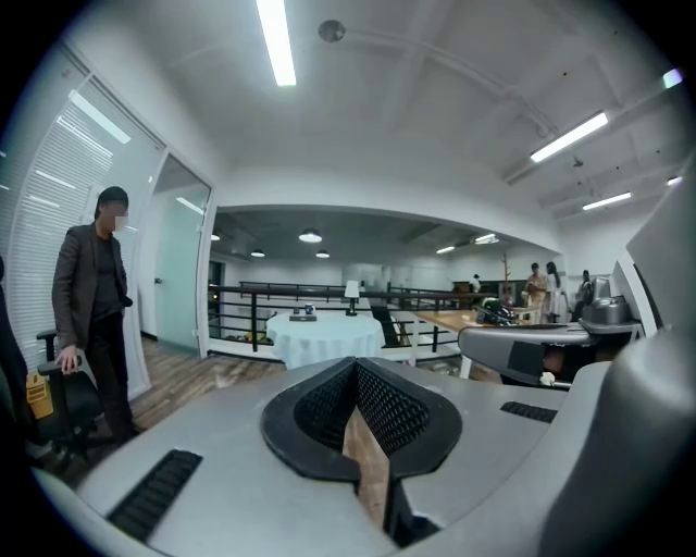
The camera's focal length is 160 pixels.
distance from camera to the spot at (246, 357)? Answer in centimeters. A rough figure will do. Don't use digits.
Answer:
One hundred ninety centimetres
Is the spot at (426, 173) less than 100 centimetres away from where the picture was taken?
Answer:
No
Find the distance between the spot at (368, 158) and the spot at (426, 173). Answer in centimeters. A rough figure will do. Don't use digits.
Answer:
One hundred centimetres
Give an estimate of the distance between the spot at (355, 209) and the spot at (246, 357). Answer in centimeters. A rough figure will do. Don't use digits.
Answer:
Two hundred fifty-five centimetres
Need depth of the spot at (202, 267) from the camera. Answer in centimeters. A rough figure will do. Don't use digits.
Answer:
One hundred seventy-five centimetres
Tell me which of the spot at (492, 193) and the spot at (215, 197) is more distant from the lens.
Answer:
The spot at (492, 193)
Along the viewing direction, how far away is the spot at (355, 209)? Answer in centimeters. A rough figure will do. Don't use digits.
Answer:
Two hundred twenty-one centimetres
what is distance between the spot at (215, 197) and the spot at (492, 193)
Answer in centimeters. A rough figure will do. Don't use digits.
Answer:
Four hundred eighty-two centimetres
